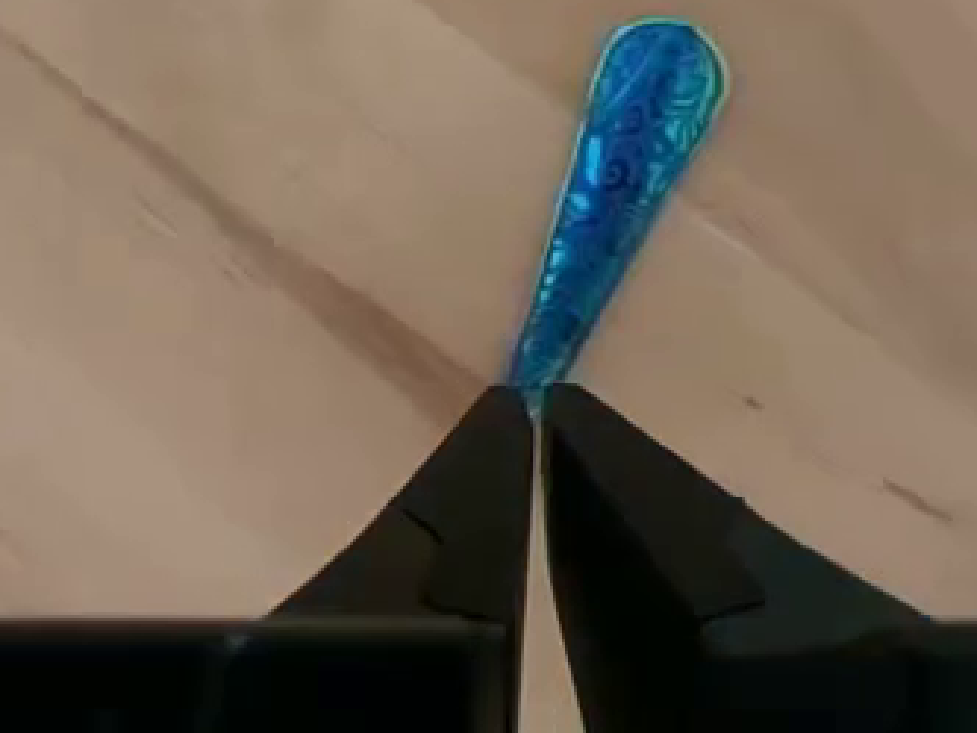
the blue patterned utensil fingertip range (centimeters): 6.3
